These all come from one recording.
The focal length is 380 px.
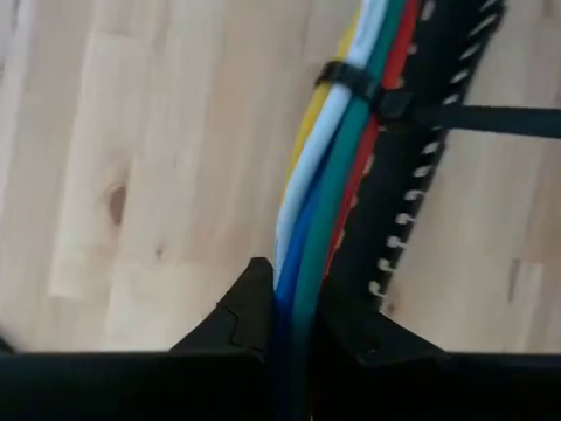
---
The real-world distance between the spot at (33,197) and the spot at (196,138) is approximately 12 centimeters.
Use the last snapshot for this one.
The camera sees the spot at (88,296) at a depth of 25 centimeters.
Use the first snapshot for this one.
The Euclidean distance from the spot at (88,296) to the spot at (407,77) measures 24 centimeters.
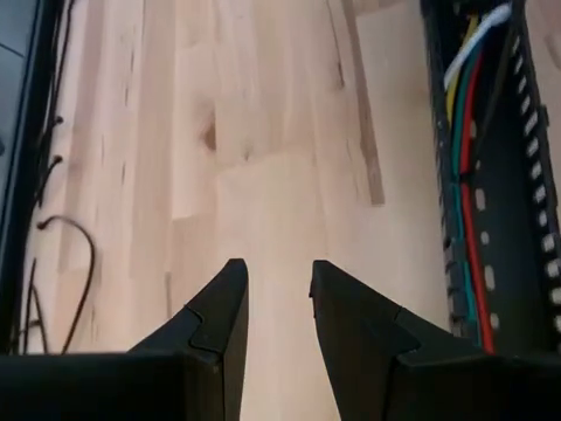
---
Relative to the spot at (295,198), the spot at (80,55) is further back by 14 centimeters.
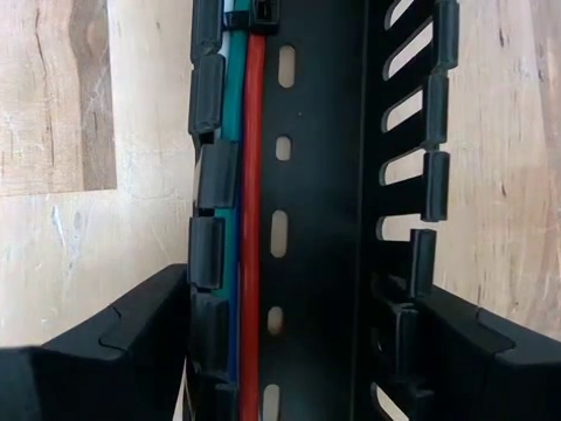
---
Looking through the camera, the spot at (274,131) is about 10 centimeters away.
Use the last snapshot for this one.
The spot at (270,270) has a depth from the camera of 10 centimeters.
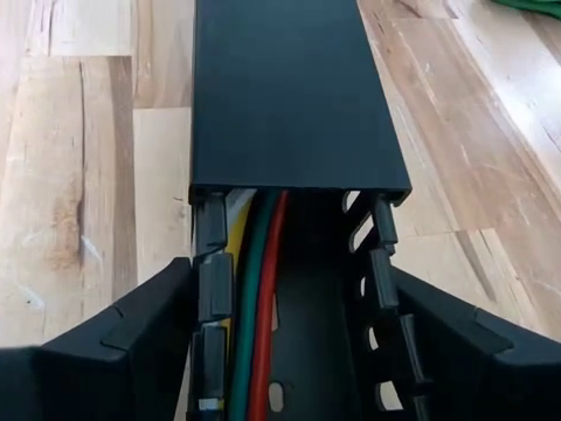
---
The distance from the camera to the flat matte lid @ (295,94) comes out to 10 centimeters.
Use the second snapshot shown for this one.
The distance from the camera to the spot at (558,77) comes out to 26 centimeters.
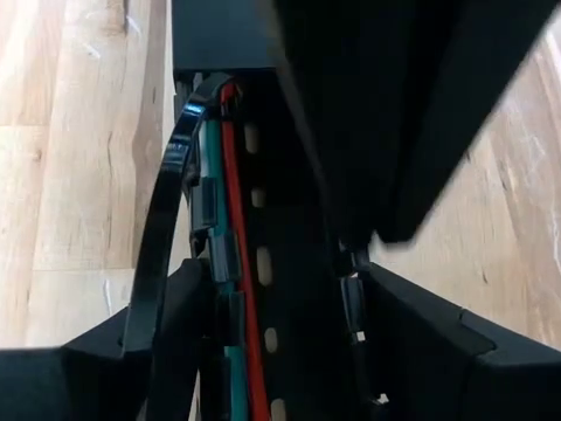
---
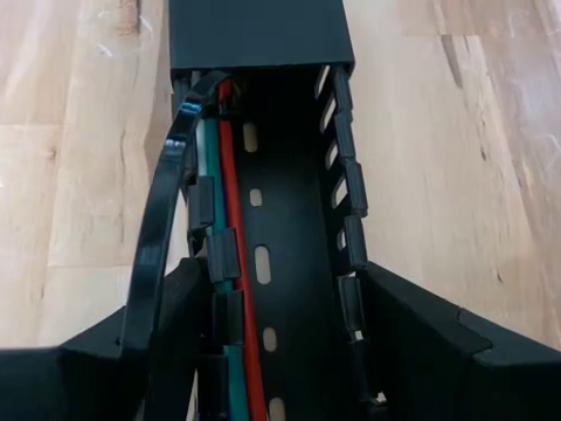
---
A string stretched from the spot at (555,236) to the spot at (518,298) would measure 3 centimeters.
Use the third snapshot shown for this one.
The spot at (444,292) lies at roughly 9 centimeters from the camera.
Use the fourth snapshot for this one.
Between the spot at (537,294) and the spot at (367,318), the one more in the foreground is the spot at (367,318).
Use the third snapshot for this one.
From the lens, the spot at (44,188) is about 10 centimeters away.
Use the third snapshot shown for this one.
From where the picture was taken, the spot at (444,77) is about 8 centimeters away.
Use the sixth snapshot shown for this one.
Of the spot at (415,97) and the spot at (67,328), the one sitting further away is the spot at (415,97).
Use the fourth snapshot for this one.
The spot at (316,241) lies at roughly 12 centimeters from the camera.
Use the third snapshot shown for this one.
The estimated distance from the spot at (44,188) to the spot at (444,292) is 11 centimeters.
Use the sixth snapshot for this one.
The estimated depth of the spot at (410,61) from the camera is 17 centimeters.
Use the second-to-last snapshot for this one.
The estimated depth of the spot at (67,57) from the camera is 15 centimeters.
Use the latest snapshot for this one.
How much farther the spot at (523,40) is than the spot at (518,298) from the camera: 4 centimeters.
